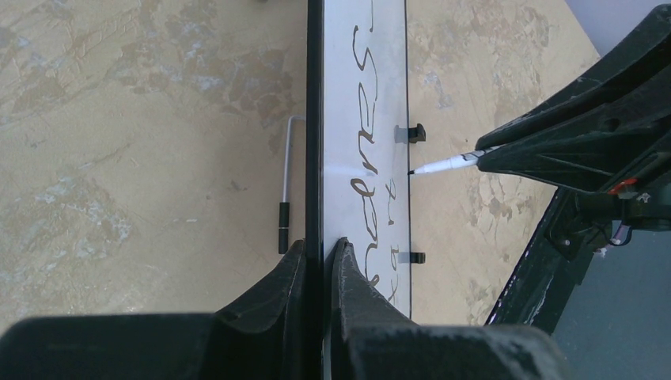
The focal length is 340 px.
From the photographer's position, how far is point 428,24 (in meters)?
0.464

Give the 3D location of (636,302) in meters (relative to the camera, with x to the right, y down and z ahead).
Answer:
(0.529, 0.195, 0.601)

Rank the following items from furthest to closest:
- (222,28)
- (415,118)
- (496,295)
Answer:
(496,295)
(415,118)
(222,28)

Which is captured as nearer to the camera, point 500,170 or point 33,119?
point 500,170

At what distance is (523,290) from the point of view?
1.622 ft

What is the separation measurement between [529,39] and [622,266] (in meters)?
0.426

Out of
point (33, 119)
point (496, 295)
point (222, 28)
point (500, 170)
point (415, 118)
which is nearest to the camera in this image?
point (500, 170)

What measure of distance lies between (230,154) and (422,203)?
243 millimetres

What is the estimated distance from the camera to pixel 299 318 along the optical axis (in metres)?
0.101

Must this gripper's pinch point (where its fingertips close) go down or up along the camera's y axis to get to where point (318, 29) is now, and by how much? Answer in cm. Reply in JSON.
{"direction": "up", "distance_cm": 8.7}

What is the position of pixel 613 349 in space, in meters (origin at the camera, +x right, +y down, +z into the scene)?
(0.458, 0.263, 0.564)

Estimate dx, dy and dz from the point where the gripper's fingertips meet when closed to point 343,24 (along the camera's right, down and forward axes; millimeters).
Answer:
(9, -103, 10)

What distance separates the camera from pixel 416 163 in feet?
1.442

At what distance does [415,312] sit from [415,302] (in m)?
0.013

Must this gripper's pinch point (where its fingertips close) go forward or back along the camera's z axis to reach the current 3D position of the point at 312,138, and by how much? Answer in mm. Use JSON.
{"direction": "back", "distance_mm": 22}

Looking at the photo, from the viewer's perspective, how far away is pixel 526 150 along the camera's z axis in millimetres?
218

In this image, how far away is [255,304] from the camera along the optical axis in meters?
0.081

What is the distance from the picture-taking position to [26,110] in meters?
0.282

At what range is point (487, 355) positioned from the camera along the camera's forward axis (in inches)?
1.27

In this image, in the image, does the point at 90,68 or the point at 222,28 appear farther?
the point at 222,28

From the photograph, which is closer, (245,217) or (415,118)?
(245,217)

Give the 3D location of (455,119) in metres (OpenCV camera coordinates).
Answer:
(0.159, -0.102, 0.472)

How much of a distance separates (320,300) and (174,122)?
0.919 ft

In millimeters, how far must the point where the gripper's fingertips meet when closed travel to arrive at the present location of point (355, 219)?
28

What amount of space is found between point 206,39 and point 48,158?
179 mm

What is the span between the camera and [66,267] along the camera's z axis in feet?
0.931

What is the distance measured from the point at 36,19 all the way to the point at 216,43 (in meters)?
0.145
